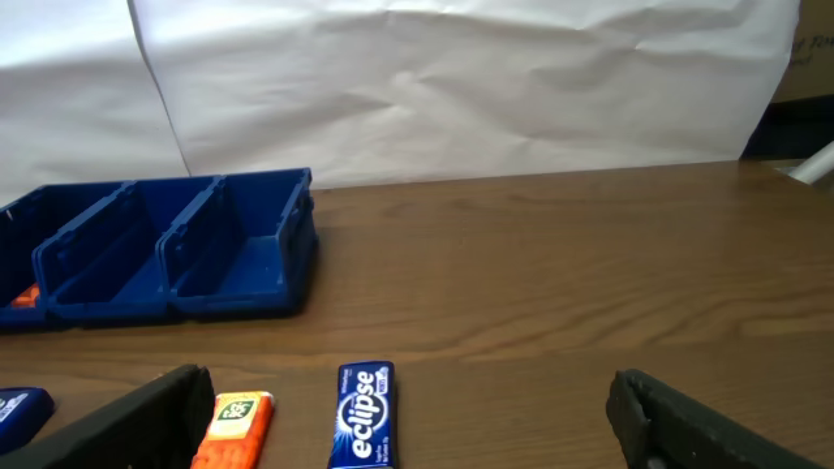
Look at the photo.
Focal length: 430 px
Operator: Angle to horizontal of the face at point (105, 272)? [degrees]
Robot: 87°.
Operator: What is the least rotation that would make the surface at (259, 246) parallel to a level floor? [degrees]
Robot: 4°.
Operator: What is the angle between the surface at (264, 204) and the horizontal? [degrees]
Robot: 89°.
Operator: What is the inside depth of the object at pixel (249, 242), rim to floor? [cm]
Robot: 8 centimeters.
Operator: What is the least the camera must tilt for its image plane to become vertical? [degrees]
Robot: 30°.
